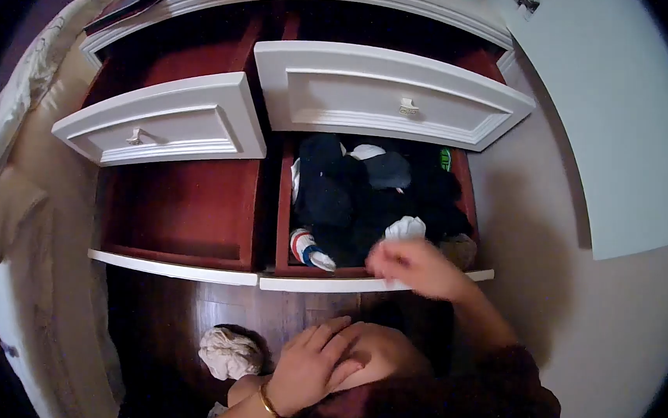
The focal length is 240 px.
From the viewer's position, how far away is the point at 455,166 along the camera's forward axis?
51.6 centimetres

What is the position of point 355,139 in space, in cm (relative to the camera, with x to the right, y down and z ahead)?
(4.5, -14.6, 49.2)

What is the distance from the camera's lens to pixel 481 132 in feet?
1.280

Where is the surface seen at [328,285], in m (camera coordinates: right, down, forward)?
(-0.009, 0.120, 0.366)

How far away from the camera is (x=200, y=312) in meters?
0.596

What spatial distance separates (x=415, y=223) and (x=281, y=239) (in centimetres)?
24.3

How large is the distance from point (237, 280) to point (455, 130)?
1.582 feet

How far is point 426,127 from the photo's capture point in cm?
41.1

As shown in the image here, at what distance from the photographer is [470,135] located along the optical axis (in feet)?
1.333

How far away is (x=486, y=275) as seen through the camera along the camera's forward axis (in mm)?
395

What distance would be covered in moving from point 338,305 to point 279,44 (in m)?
0.621

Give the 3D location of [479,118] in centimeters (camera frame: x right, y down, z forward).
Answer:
(26.9, -16.9, 36.1)

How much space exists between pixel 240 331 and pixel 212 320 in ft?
0.347

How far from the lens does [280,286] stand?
1.195 feet

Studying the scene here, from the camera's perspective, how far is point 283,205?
1.425 feet

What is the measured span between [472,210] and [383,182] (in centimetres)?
22.0

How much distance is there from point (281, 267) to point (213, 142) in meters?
0.242

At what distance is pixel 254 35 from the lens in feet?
0.937
